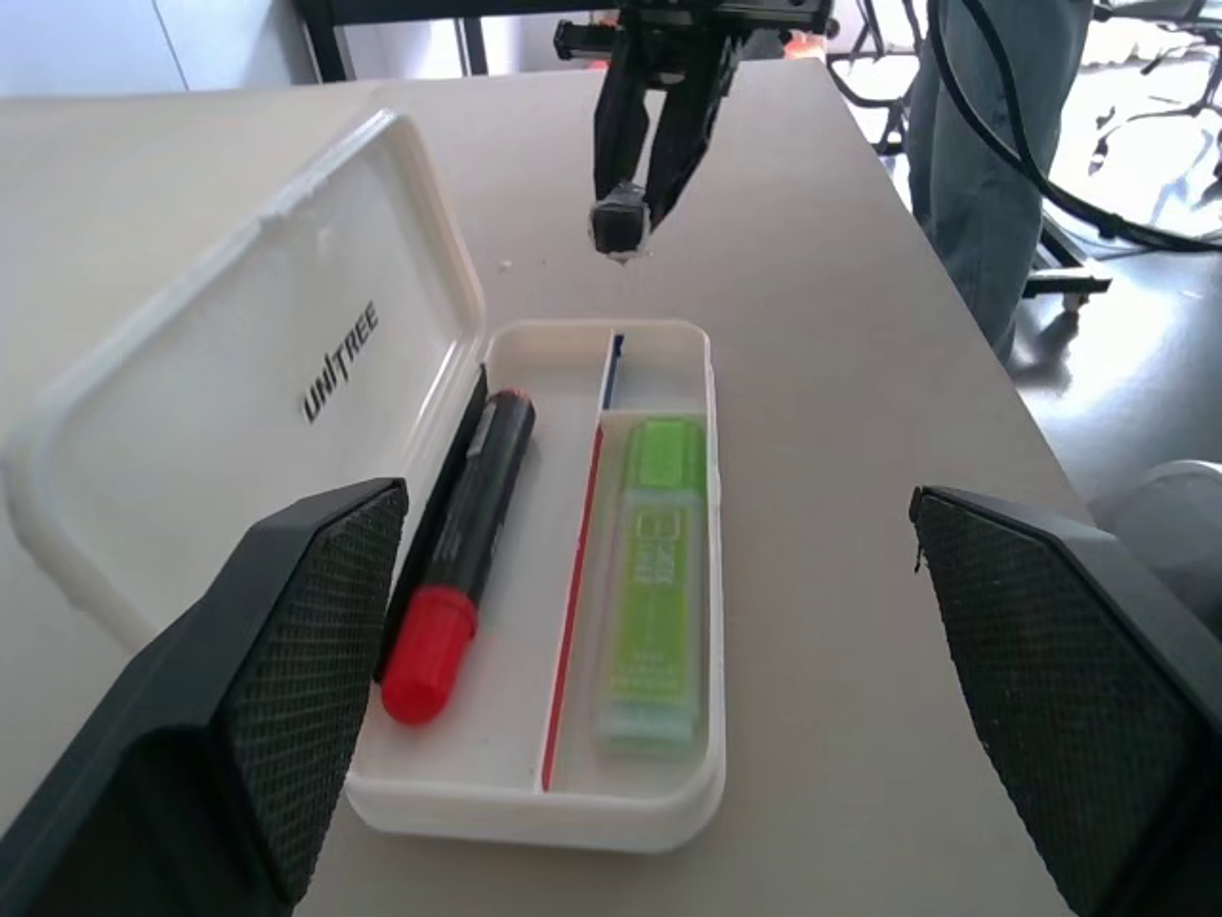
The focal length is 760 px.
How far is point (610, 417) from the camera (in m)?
0.26
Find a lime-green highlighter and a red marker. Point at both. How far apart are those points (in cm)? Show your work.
Lime-green highlighter: pixel (655, 629), depth ≈ 18.1 cm
Red marker: pixel (440, 629), depth ≈ 18.0 cm
Gap in the image plane ≈ 5.1 cm
Depth gap = 18.1 − 18.0 = 0.1 cm
Total distance = √(gap in the image plane² + depth gap²) = √(5.1² + 0.1²) = 5.1 cm
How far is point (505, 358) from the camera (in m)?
0.29
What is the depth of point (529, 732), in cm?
18.1
